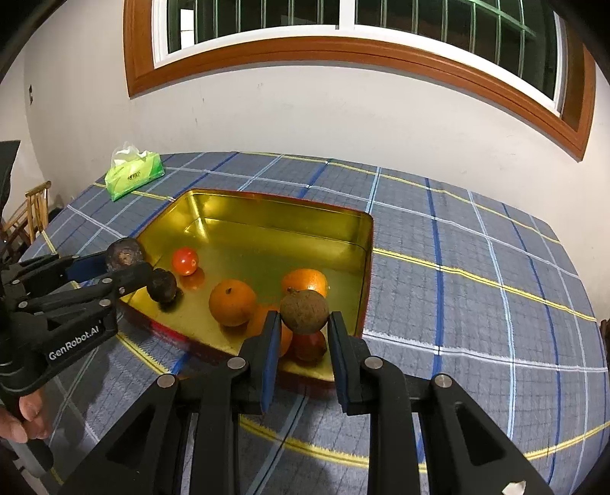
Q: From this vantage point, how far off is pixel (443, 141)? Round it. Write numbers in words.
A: forty-five centimetres
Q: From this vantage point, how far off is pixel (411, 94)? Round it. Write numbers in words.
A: forty centimetres
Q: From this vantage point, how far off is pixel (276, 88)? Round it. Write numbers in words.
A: forty-eight centimetres
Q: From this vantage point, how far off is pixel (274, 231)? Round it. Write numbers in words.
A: twenty-eight centimetres
